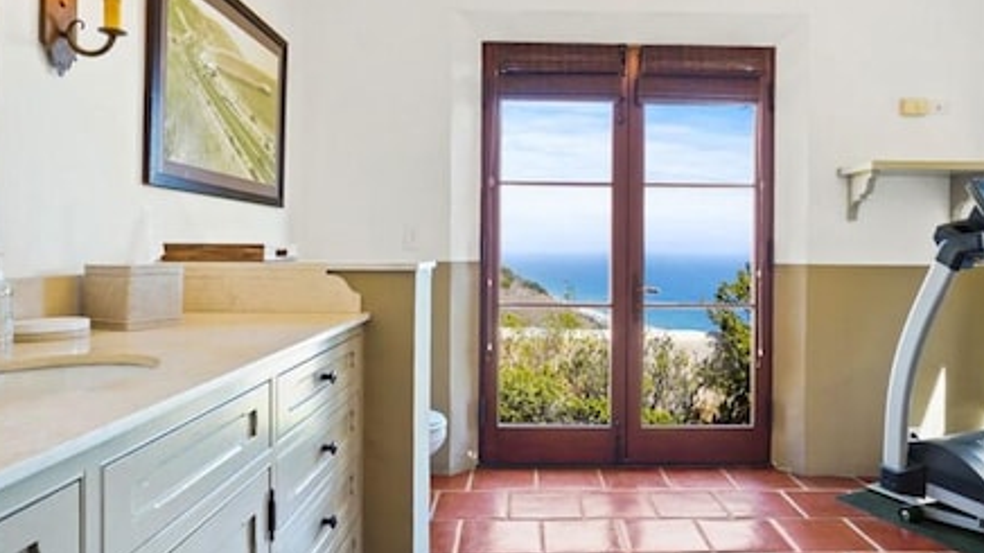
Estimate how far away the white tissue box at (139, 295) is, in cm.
167.2
